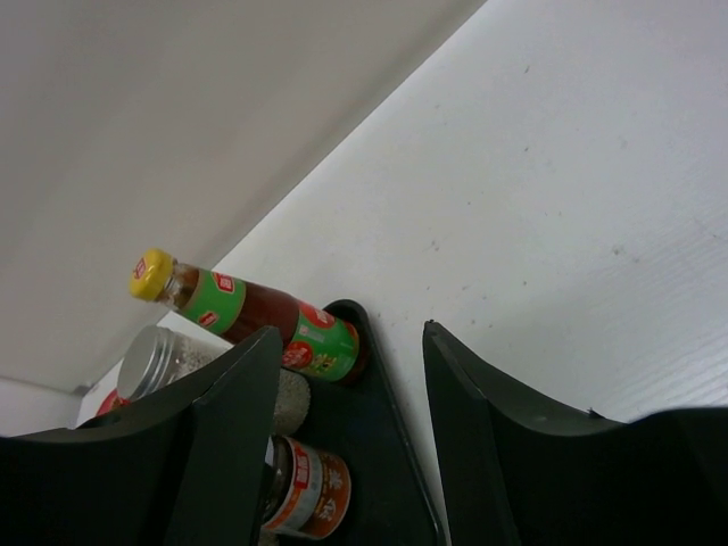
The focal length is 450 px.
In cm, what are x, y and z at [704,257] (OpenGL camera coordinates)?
(18.6, 1.1, -24.2)

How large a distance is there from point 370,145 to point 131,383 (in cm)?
35.0

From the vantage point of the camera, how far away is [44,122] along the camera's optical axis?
1.666 feet

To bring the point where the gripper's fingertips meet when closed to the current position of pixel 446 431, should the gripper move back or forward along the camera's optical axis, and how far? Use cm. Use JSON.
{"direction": "back", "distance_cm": 3.8}

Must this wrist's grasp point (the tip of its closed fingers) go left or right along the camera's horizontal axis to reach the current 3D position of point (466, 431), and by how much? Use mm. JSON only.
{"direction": "right", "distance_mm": 25}

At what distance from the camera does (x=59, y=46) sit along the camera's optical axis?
1.498ft

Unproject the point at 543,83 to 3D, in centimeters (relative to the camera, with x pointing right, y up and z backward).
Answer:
(15.0, 16.4, -37.5)

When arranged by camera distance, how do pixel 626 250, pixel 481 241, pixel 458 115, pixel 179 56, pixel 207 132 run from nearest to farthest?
pixel 626 250, pixel 481 241, pixel 458 115, pixel 179 56, pixel 207 132

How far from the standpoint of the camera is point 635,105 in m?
0.309

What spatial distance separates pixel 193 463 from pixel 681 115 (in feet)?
1.113

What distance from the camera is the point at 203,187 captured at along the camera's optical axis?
616mm

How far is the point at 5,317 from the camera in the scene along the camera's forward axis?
0.719 m

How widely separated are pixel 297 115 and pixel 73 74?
0.809ft

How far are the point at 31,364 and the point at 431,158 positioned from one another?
0.833 m

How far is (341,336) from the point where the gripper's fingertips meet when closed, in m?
0.210

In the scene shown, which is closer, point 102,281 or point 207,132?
point 207,132

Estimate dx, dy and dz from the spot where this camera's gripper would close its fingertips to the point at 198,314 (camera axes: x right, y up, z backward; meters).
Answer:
(-0.103, -0.005, -0.140)

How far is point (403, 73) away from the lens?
55.5 centimetres

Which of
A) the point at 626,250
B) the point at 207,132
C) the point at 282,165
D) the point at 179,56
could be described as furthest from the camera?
the point at 282,165

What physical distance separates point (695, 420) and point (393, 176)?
0.445 m

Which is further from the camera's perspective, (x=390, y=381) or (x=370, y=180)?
(x=370, y=180)

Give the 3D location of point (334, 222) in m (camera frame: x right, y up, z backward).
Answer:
(-0.035, 0.061, -0.502)

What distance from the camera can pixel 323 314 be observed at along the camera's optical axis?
0.355m

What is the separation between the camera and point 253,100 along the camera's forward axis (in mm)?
541

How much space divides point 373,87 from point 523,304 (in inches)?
14.78

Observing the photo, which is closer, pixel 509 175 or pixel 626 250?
pixel 626 250

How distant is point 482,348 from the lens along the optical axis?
1.021 feet
